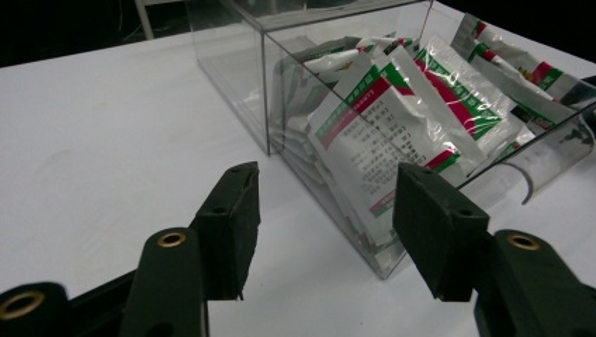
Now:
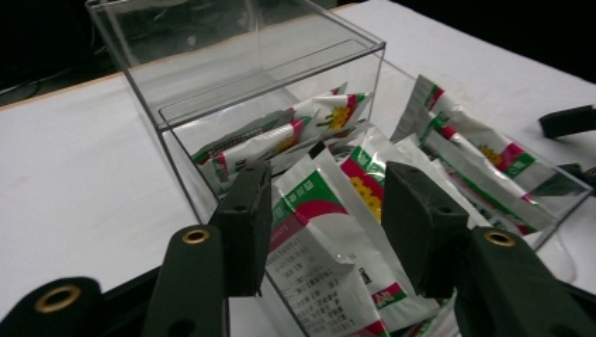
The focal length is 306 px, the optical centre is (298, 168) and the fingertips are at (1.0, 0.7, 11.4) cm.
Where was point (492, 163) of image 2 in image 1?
[526, 79]
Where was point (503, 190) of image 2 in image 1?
[535, 96]
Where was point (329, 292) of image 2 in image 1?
[403, 143]
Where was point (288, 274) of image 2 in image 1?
[365, 139]
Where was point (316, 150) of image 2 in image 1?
[390, 49]
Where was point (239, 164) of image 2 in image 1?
[315, 75]
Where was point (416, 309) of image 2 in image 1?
[466, 165]
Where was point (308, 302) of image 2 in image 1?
[382, 157]
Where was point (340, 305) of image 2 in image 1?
[413, 148]
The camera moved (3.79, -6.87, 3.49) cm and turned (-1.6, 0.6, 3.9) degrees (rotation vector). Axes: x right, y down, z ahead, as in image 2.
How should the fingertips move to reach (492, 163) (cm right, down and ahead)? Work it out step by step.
Match in image 1: (526, 79)
Lens distortion: small
Without the rotation = (526, 79) rotated by (1.6, -0.6, -3.9) degrees = (516, 55)
Shift in y = 55 - 163 = -108 px
Pixels from centre = 55 - 168 = -113 px
Depth = (focal length × move down - pixels from centre × move ahead) / shift = (306 × (-6.87) - (-113) × 3.49) / (-108) = (-2102.22 - (-394.37)) / (-108) = -1707.85 / (-108) = 15.8 cm
Right of the camera = (x - centre x) × depth / focal length = (492 - 298) × 15.8 / 306 = 10.0 cm
Down from the camera = (y - centre y) × depth / focal length = (163 - 168) × 15.8 / 306 = -0.3 cm
Offset = (right, down, depth) - fingertips = (10.0, -0.3, 15.8) - (1.0, 0.7, 11.4) = (9.0, -1.0, 4.4) cm
Would closing now pinch that exact spot? no
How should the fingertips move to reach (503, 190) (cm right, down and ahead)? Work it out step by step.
Match in image 1: (535, 96)
Lens distortion: small
Without the rotation = (535, 96) rotated by (1.6, -0.6, -3.9) degrees = (526, 72)
Shift in y = 72 - 190 = -118 px
Pixels from centre = 72 - 168 = -96 px
Depth = (focal length × move down - pixels from centre × move ahead) / shift = (306 × (-6.87) - (-96) × 3.49) / (-118) = (-2102.22 - (-335.04)) / (-118) = -1767.18 / (-118) = 15.0 cm
Right of the camera = (x - centre x) × depth / focal length = (503 - 298) × 15.0 / 306 = 10.0 cm
Down from the camera = (y - centre y) × depth / focal length = (190 - 168) × 15.0 / 306 = 1.1 cm
Offset = (right, down, depth) - fingertips = (10.0, 1.1, 15.0) - (1.0, 0.7, 11.4) = (9.0, 0.4, 3.6) cm
Would closing now pinch that exact spot? no
